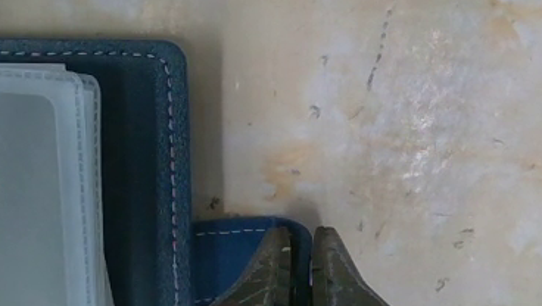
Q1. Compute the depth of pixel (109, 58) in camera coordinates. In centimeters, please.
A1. Approx. 13.6 cm

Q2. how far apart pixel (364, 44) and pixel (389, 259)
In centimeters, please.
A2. Approx. 5.3 cm

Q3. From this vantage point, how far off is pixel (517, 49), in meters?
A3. Approx. 0.145 m

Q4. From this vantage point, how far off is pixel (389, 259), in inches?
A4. Approx. 6.2 in

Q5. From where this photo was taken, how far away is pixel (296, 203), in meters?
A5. Approx. 0.152 m

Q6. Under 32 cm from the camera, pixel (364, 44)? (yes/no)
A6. Yes

